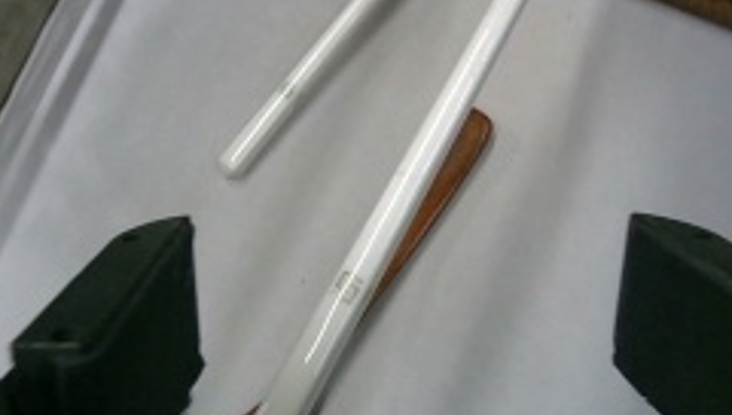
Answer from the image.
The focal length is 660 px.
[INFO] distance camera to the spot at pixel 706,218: 198 millimeters
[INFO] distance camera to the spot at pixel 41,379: 65 millimeters
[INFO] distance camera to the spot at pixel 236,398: 192 millimeters
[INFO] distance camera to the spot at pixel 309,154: 215 millimeters
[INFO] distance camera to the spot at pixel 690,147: 206 millimeters
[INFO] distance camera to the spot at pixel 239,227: 209 millimeters
